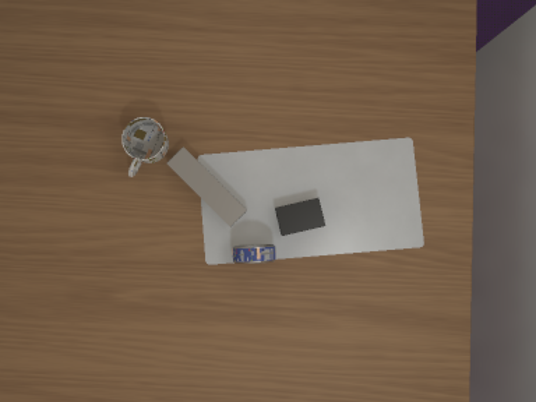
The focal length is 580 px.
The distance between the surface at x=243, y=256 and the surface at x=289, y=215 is 13.1 cm.
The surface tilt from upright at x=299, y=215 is 90°.
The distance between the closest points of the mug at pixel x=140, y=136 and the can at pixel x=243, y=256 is 23.4 cm.
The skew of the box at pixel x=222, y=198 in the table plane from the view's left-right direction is 45°.
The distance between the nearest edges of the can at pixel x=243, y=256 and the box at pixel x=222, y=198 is 3.8 cm.
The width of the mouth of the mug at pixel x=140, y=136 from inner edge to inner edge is 8.2 cm.
